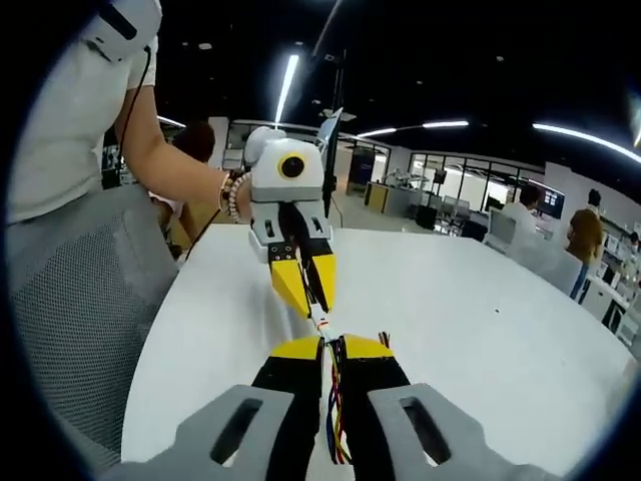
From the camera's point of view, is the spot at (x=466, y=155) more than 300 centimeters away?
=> yes
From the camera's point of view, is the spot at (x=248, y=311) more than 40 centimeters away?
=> no
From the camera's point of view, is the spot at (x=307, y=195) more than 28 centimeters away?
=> no
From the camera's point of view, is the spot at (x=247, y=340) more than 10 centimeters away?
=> yes
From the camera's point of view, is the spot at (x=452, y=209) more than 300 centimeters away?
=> yes
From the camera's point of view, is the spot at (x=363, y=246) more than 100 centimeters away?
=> no
